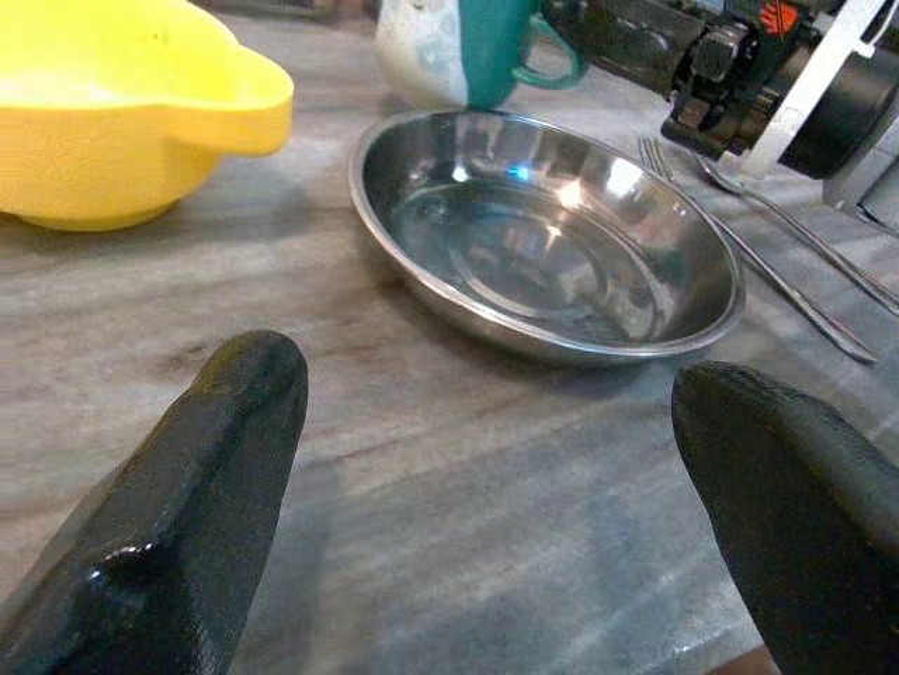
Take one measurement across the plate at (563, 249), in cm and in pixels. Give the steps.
True span ≈ 15.2 cm
Edges: (350, 165), (736, 317)
Apparent span = √((736 − 350)² + (317 − 165)²) = 415 px
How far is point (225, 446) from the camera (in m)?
0.07
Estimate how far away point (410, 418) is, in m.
0.18
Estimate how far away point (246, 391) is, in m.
0.08
